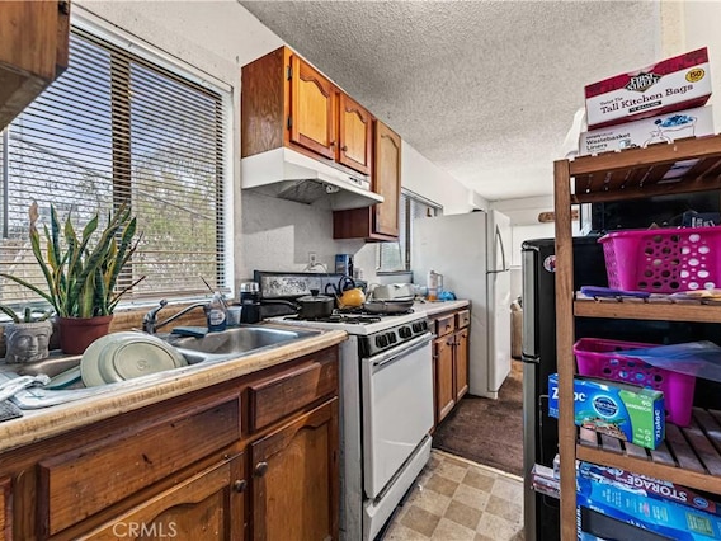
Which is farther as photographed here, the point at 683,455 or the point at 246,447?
the point at 246,447

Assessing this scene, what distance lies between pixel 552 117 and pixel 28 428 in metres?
3.91

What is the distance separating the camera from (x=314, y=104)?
1.80m

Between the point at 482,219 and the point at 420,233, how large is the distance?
0.65 meters

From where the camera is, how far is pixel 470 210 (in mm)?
5821

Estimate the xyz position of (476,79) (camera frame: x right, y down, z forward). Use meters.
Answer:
(0.85, -1.41, 2.48)

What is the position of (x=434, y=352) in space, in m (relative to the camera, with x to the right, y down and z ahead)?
(0.53, 0.59, 2.41)

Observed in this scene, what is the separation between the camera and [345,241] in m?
2.62

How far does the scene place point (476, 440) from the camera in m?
2.35

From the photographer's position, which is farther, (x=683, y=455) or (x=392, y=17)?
(x=392, y=17)

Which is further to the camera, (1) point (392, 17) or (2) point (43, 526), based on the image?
(1) point (392, 17)

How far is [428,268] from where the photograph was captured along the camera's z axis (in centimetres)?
340

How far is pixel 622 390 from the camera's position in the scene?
2.69ft

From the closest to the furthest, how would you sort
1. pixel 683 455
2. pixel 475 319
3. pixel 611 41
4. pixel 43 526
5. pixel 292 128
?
1. pixel 43 526
2. pixel 683 455
3. pixel 292 128
4. pixel 611 41
5. pixel 475 319

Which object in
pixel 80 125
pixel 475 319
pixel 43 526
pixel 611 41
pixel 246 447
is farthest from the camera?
pixel 475 319

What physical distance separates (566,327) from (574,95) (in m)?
2.75

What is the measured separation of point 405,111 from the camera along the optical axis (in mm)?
2949

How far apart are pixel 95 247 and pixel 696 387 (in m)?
1.99

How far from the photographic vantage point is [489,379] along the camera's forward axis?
309cm

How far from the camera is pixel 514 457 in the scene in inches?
82.9

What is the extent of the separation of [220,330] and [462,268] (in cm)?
239

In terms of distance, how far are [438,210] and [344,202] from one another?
105 inches

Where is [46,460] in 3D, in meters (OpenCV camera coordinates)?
(-0.58, 0.35, 0.60)
